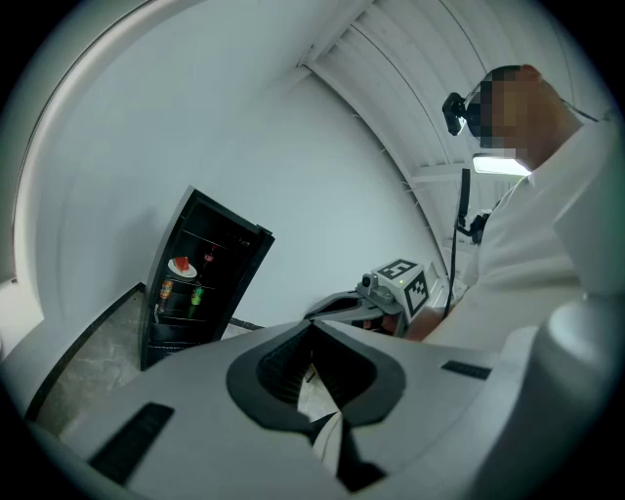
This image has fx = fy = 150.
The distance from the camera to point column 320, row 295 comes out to 1.68 m.
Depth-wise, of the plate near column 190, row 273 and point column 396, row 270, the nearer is point column 396, row 270.
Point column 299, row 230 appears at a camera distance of 1.39 m.
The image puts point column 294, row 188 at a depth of 1.28 m.
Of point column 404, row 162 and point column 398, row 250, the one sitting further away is point column 398, row 250.
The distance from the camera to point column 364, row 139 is 1.44 m.
